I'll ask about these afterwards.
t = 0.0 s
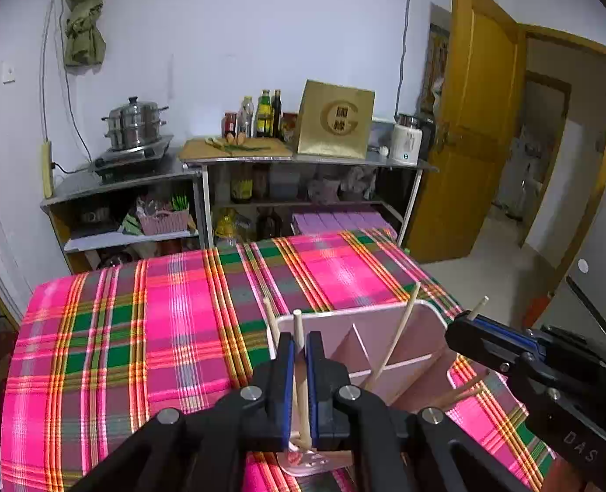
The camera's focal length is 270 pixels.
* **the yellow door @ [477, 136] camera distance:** 1.28 metres
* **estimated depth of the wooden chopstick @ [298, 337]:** 0.12 metres
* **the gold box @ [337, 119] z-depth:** 0.98 metres
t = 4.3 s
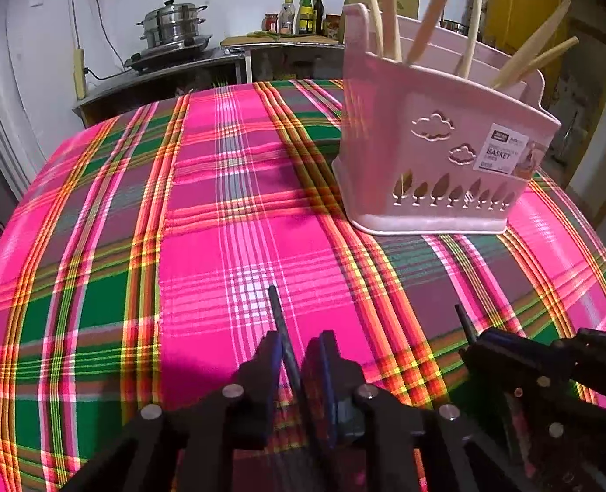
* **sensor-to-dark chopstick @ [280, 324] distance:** 0.13 metres
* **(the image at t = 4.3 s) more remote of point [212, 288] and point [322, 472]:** point [212, 288]
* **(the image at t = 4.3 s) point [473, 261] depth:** 0.16 metres
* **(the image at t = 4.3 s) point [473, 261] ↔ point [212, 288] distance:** 0.17 metres
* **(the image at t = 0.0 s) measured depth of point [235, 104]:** 1.22 metres
